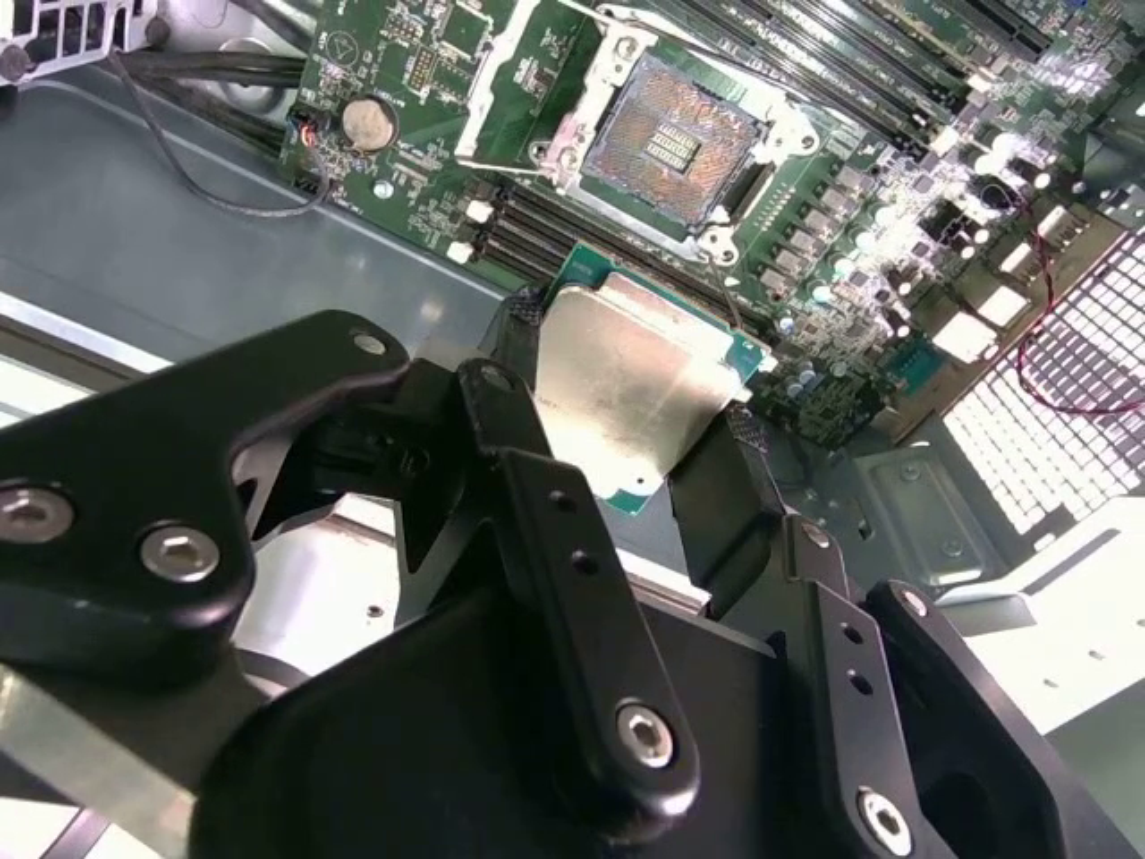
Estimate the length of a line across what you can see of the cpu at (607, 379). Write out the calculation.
Actual size ≈ 4.1 cm
Edge pixels: (538, 339), (699, 433)
Size in pixels = √((699 − 538)² + (433 − 339)²) = 186 px
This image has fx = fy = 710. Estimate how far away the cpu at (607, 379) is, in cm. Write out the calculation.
Depth = focal length × actual size / size in pixels = 710 × 4.1 / 186 = 15.7 cm
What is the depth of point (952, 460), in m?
0.303
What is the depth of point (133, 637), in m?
0.058
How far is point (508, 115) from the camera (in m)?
0.285
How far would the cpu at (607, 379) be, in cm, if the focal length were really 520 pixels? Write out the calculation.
Depth = focal length × actual size / size in pixels = 520 × 4.1 / 186 = 11.5 cm
